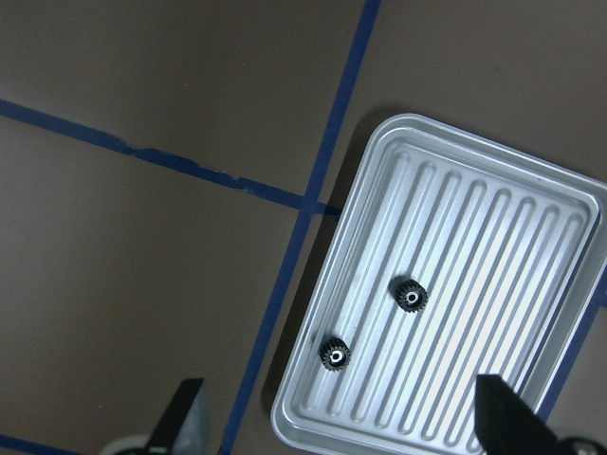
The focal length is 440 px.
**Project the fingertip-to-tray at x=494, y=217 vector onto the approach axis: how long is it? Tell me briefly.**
Still 0.166 m.

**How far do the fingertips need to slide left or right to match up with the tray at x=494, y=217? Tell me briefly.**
From here, 0.126 m to the right.

